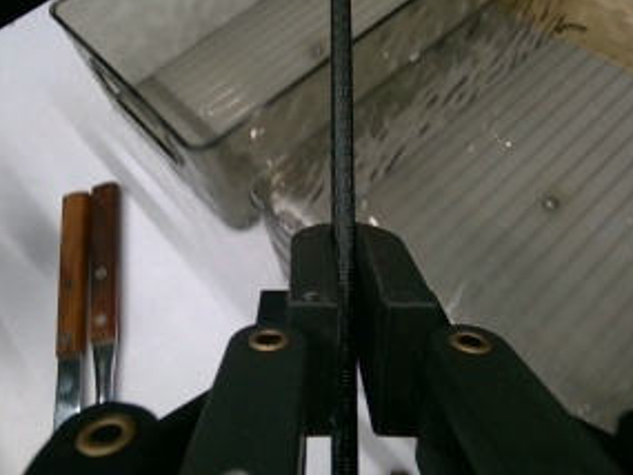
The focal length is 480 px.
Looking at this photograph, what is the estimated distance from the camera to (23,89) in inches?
13.58

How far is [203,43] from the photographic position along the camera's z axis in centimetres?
34.6

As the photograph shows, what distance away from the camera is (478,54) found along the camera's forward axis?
25.9cm

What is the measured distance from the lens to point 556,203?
25.9cm

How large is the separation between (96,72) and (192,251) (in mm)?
119

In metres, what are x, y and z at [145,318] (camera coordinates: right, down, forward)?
(-0.091, 0.043, 0.252)

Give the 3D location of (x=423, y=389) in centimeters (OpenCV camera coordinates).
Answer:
(1.5, 2.2, 7.1)

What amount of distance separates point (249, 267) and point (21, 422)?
136 millimetres

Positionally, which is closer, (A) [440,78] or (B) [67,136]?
(A) [440,78]

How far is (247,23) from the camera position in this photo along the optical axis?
0.350m

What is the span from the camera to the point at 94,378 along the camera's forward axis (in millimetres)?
237

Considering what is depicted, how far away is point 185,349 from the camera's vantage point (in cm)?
24.2

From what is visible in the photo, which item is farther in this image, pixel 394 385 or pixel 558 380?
pixel 558 380

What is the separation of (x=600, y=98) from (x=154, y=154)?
0.273m

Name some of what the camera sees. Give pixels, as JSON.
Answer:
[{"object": "black chopstick", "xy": [338, 94]}]

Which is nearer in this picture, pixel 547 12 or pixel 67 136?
pixel 547 12

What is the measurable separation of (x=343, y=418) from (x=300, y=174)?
0.464ft

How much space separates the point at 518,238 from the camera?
252mm
